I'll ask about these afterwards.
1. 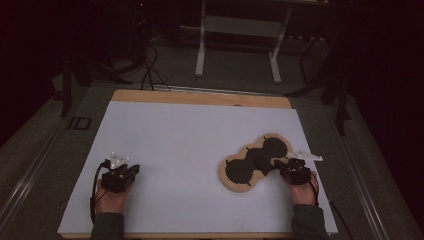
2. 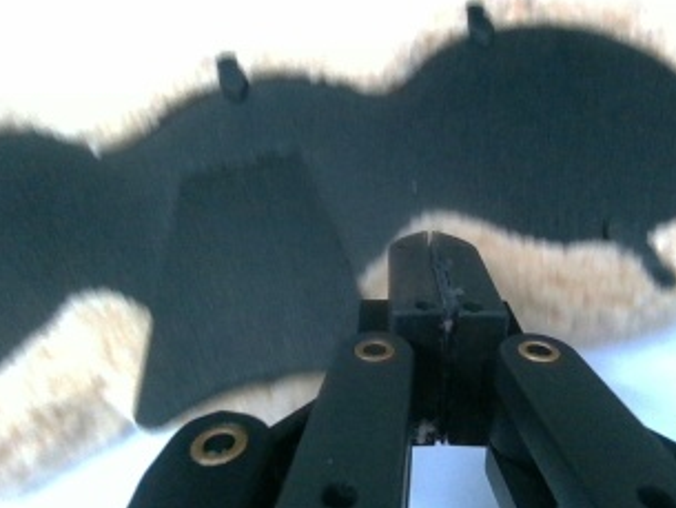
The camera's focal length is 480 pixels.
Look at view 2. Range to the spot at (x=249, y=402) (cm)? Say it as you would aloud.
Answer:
Twelve centimetres
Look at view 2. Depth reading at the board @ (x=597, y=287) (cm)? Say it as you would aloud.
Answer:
Twelve centimetres
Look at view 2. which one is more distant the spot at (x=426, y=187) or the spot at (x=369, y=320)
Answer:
The spot at (x=426, y=187)
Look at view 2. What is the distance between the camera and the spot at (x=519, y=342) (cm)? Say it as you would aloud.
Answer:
Seven centimetres
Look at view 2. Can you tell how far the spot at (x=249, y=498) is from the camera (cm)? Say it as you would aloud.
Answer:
Five centimetres
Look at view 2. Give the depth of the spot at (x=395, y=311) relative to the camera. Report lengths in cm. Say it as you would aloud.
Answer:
Eight centimetres
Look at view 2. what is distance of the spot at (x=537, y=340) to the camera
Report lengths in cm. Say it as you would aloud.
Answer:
Seven centimetres
